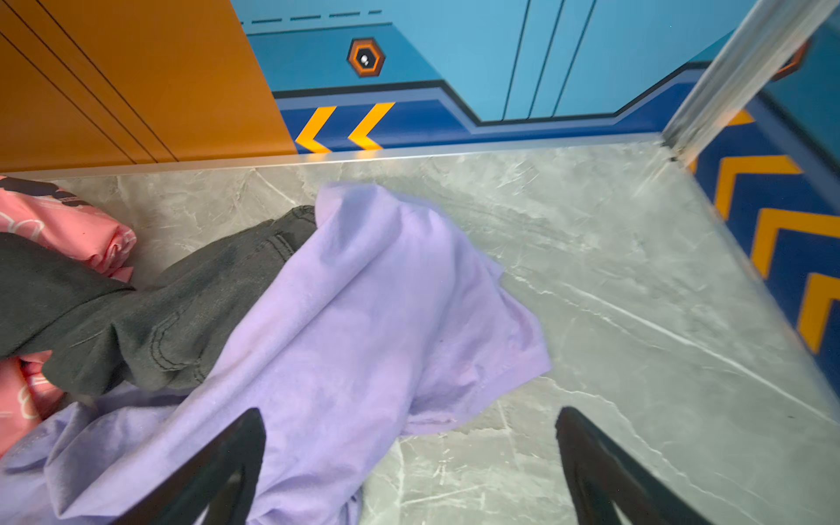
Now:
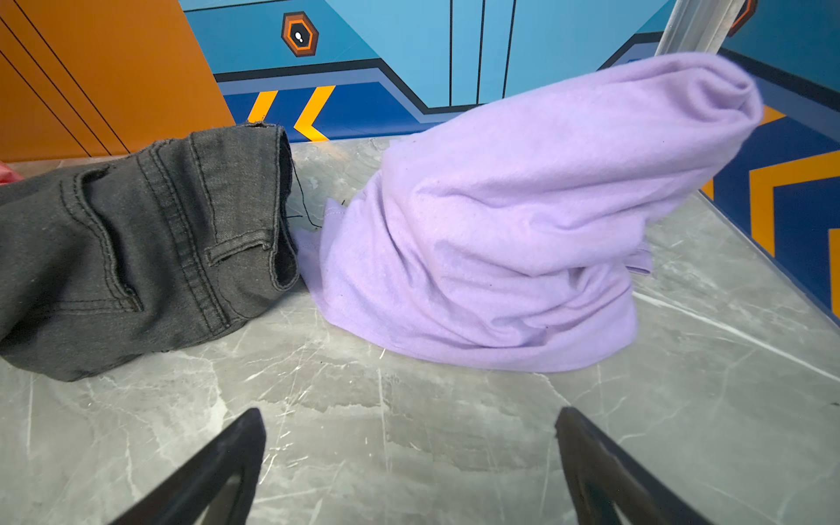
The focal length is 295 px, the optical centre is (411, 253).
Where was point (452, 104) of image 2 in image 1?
[504, 118]
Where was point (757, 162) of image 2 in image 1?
[769, 202]
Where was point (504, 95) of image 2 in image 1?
[555, 111]
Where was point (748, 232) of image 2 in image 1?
[749, 259]
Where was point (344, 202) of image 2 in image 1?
hidden
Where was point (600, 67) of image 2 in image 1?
[648, 89]
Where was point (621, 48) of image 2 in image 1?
[671, 74]
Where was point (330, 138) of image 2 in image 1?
[383, 146]
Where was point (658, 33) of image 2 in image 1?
[708, 62]
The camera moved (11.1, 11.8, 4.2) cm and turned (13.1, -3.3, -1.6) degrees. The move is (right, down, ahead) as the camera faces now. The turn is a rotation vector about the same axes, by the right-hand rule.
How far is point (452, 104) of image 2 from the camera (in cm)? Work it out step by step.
Same point in image 1: (504, 118)
Lens distortion: small, but non-square pixels can throw off triangulation
Depth: about 41.9 cm
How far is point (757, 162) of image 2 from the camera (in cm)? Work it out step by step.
Same point in image 1: (769, 202)
Lens distortion: small
With the camera's turn undone = (769, 202) rotated by (-13.1, 3.3, 1.6) degrees = (811, 280)
Disparity in y = 280 - 162 = 118 px
Pixels from centre = 280 - 253 = 27 px
Depth = (focal length * move down - pixels from centre * move ahead) / disparity = (295 * 11.8 - 27 * 4.2) / 118 = (3481 - 113.4) / 118 = 3367.6 / 118 = 28.5 cm
